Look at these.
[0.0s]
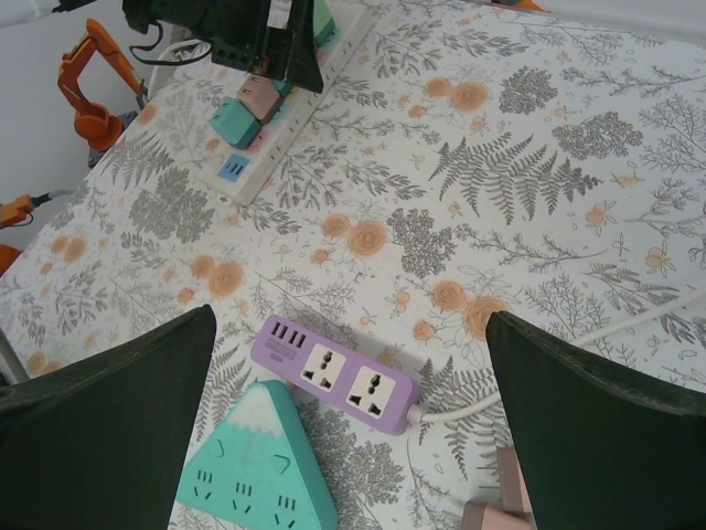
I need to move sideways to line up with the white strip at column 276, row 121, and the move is 9.7 cm left.
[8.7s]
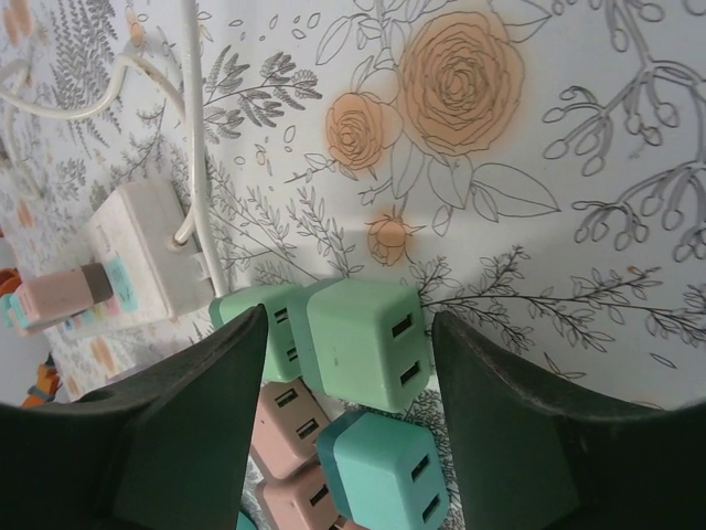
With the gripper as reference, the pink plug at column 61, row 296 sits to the left.
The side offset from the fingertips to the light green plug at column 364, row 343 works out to 0.5 cm right.
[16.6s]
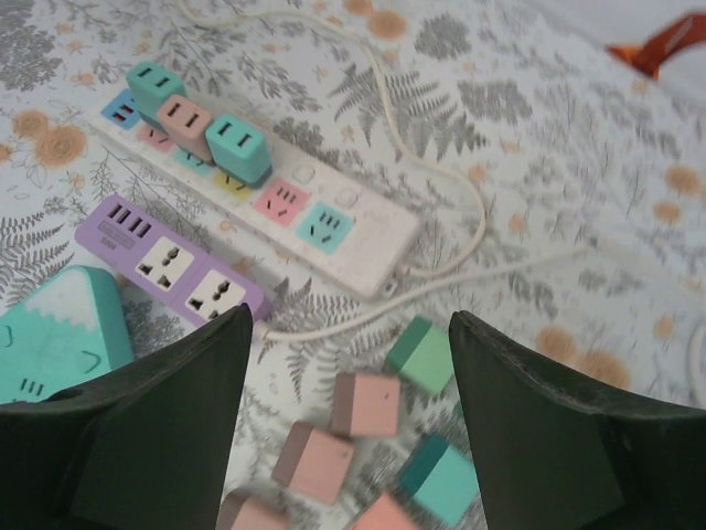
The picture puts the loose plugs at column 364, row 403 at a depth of 29.7 cm.
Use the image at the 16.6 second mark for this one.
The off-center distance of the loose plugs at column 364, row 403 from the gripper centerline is 0.8 cm right.
